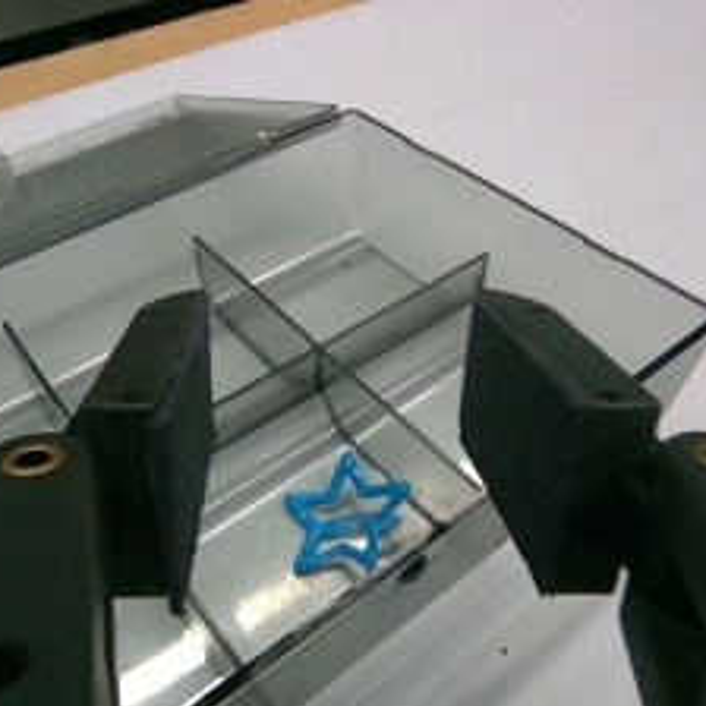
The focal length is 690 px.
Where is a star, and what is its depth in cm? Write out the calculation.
Location: (364, 524)
Endpoints: (296, 516), (399, 506)
Span in pixels = sqrt((399 - 296)^2 + (516 - 506)^2) = 103 px
Real span ≈ 2.5 cm
Distance = focal length * real span / span in pixels = 690 * 2.5 / 103 = 16.7 cm
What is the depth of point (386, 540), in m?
0.159
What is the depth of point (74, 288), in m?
0.198
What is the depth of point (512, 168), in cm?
27.3
